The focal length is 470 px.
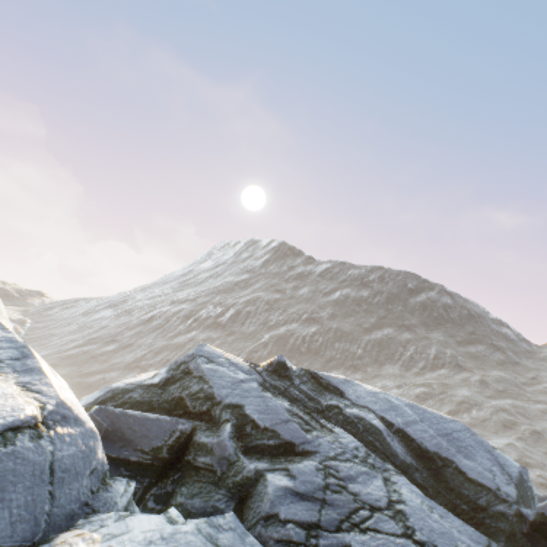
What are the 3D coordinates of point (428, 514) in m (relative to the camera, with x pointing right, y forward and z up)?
(3.85, 10.64, -6.01)

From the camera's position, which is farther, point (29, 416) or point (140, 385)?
point (140, 385)

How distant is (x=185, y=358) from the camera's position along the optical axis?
15.4 m

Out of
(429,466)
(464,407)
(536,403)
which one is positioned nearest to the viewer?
(429,466)

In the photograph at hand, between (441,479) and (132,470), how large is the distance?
9.00m

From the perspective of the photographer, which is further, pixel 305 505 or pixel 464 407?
pixel 464 407

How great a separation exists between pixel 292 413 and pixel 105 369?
7432 centimetres

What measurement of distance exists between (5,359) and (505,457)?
15.0 m

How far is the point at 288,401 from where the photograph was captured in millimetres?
14627

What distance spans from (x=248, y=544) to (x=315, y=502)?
114 inches

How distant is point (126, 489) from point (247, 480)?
2.97 meters

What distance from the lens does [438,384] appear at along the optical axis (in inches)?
2692

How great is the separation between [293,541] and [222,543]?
2.12 metres

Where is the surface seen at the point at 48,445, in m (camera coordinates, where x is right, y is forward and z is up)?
(-3.70, 7.90, -2.94)

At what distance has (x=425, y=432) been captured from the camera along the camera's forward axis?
14538mm

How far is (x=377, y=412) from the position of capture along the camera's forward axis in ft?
48.1

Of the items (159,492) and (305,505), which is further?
(159,492)

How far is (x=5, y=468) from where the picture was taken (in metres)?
6.92

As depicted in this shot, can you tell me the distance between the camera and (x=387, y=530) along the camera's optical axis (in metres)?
9.68

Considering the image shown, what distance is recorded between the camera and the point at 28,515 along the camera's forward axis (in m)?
6.96

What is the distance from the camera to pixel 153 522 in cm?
767

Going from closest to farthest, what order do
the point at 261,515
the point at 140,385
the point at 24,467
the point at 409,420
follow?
the point at 24,467 < the point at 261,515 < the point at 409,420 < the point at 140,385

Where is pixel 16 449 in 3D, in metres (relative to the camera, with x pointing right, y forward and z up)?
(-3.88, 7.28, -2.77)
